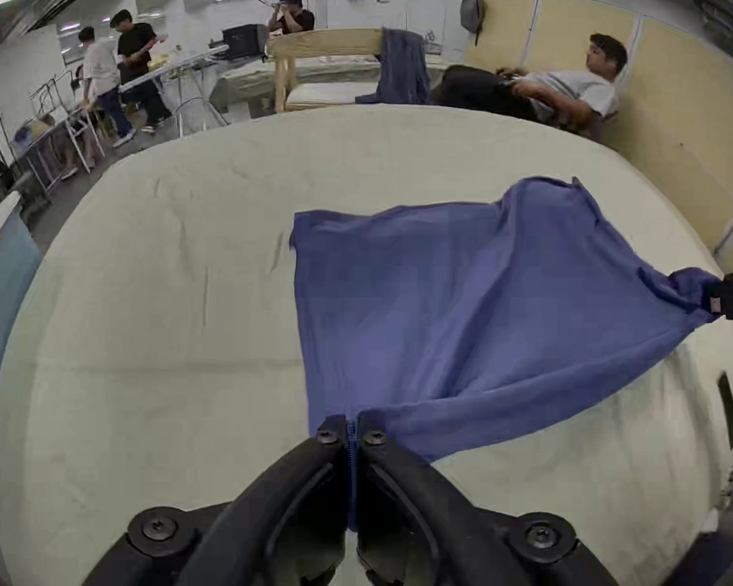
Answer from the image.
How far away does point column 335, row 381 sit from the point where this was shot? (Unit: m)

The camera is 0.195 meters from point column 335, row 381.

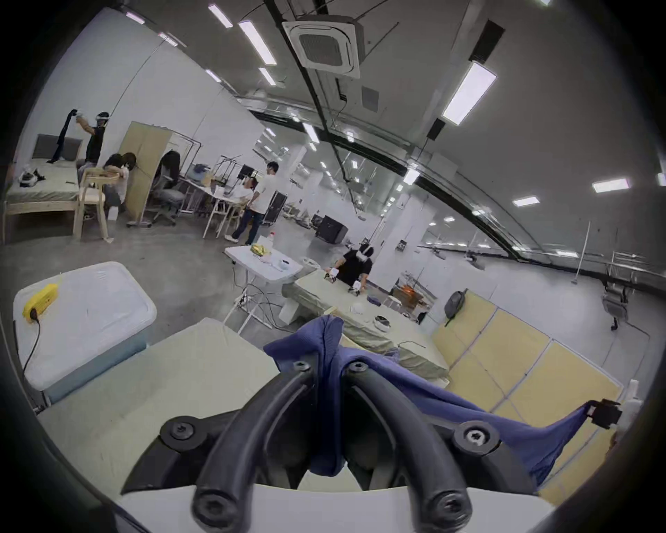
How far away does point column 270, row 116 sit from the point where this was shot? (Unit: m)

The camera is 5.582 meters from point column 270, row 116.

